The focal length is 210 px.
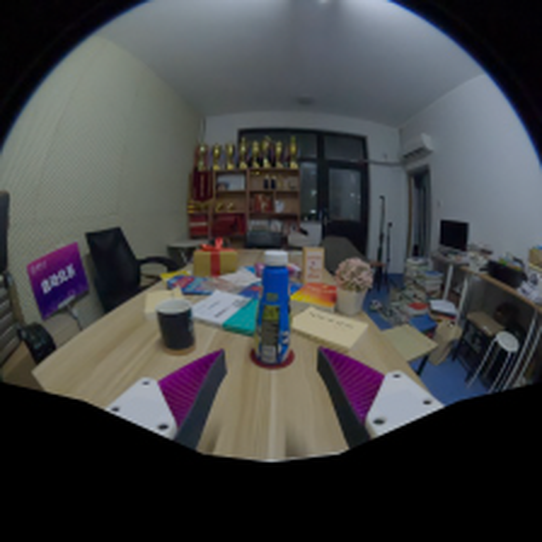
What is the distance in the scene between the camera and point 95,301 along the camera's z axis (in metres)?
1.410

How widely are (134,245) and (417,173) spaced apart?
4.379m

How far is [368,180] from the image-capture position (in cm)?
324.5

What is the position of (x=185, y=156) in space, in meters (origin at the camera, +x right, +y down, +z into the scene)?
(-1.386, -1.807, 2.797)

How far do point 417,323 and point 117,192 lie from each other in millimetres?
3097

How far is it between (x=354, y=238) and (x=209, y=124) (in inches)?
134.34

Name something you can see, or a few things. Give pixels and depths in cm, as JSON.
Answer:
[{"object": "table", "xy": [122, 352], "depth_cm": 36.0}]

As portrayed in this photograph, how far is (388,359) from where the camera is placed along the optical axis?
14.78 inches

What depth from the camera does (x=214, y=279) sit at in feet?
2.833

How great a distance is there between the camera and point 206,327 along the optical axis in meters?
0.523

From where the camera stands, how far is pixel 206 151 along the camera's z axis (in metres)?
3.090

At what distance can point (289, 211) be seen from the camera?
10.922ft

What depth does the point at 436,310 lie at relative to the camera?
1.452 metres

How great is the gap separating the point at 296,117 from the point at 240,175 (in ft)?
4.975

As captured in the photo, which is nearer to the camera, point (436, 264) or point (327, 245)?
point (436, 264)

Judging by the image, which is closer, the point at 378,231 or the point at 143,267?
the point at 143,267

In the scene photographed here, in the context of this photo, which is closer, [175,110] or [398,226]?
[175,110]

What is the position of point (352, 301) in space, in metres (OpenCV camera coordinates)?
(0.238, 0.094, 0.596)
